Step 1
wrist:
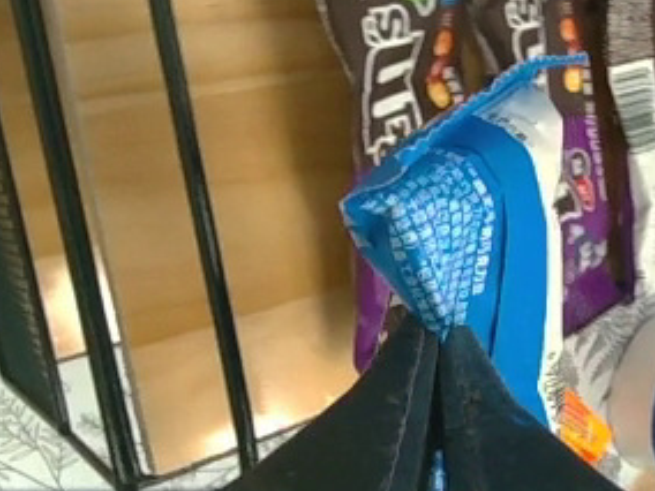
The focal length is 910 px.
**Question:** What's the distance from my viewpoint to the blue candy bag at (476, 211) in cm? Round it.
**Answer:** 13 centimeters

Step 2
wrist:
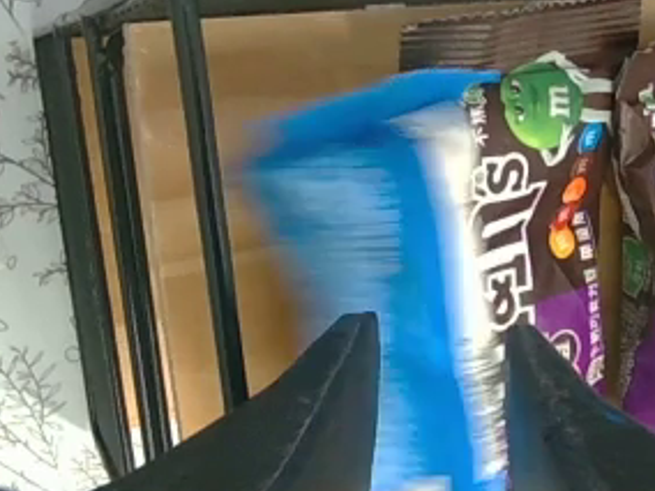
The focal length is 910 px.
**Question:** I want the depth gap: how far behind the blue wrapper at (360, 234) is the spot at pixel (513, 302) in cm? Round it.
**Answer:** 3 centimeters

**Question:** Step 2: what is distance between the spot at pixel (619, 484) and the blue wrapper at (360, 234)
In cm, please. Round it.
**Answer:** 11 centimeters

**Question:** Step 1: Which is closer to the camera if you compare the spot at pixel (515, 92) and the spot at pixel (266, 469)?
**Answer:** the spot at pixel (266, 469)

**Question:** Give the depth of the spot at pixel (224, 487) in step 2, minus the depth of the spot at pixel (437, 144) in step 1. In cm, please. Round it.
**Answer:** -5 centimeters

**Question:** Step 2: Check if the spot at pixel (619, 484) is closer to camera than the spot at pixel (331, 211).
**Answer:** yes

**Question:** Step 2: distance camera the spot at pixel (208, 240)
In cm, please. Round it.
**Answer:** 12 centimeters

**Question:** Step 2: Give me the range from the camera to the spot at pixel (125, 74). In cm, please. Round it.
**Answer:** 20 centimeters

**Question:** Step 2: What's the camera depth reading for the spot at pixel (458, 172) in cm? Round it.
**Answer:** 18 centimeters

